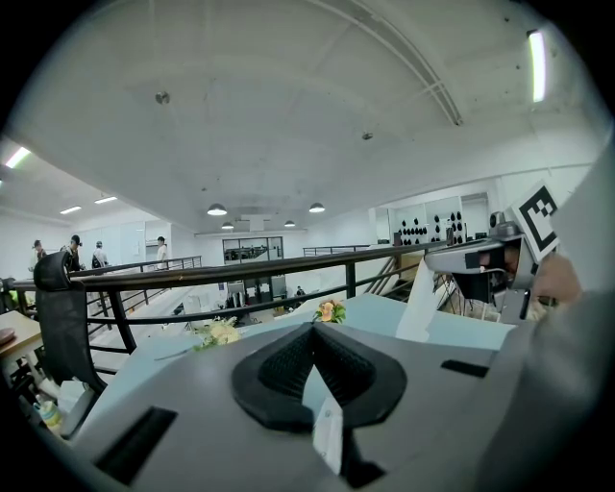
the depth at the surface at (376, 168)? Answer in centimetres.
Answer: 339.1
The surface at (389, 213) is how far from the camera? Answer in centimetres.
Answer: 512.4
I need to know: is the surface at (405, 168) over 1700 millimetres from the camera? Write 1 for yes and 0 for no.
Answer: 1
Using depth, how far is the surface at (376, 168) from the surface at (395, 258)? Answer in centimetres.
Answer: 250.7
